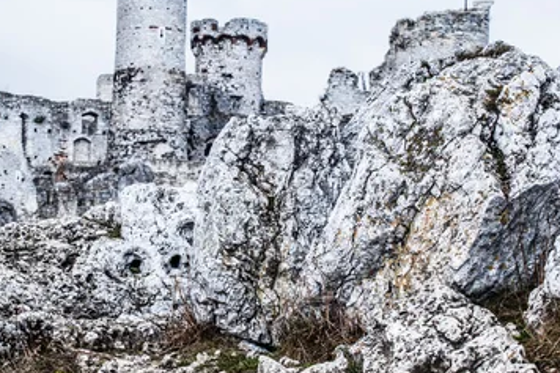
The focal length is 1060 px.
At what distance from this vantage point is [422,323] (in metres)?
7.28

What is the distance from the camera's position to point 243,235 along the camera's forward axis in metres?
9.81

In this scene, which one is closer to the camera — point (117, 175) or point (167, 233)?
point (167, 233)

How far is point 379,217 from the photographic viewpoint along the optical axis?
8.50 m

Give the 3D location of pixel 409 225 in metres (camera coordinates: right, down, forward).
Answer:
(1.02, 0.31, 8.40)

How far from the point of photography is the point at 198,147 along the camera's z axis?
121 feet

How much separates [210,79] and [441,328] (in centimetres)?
3153

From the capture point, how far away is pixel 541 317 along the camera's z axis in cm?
705

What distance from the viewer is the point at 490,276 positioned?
7.86 meters

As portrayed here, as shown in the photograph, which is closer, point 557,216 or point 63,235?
point 557,216

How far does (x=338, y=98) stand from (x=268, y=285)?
73.8ft

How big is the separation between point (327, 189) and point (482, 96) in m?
1.99

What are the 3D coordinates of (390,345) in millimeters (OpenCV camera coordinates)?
(749, 1075, 7236)

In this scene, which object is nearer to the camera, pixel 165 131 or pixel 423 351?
pixel 423 351

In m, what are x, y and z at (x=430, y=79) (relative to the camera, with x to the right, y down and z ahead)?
(1.33, -0.95, 9.42)

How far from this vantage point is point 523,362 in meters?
6.48

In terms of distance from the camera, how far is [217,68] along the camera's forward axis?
125 ft

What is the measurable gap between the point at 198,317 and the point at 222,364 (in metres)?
1.15

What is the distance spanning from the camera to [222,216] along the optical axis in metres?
9.97

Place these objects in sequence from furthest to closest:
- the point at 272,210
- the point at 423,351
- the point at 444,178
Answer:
the point at 272,210 → the point at 444,178 → the point at 423,351

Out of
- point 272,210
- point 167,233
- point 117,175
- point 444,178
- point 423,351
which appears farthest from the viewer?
point 117,175

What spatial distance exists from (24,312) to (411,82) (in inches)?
174

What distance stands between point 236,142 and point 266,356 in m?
2.75
